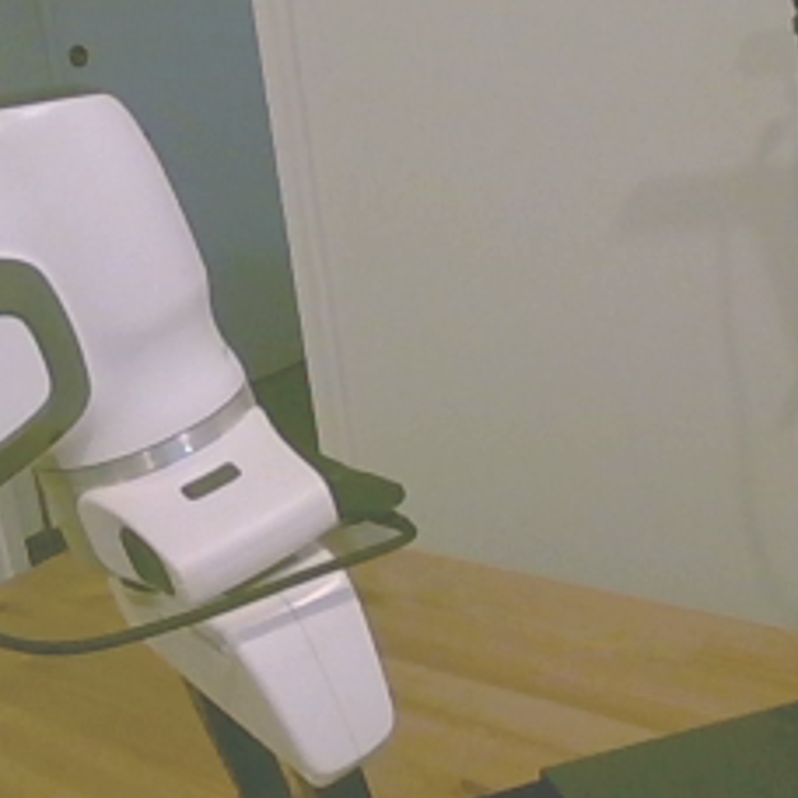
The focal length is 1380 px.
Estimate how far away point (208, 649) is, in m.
0.532
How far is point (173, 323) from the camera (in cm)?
49.6
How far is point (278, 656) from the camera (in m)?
0.468
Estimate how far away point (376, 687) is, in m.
0.484
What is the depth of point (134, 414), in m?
0.493
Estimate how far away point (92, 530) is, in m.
0.506
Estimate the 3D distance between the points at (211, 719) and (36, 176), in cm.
26.9
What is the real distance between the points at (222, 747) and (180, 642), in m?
0.079
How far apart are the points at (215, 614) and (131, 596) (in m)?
0.152
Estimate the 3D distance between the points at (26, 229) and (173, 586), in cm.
13.1
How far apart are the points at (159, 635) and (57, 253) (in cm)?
20.0
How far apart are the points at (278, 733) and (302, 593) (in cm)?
5.8
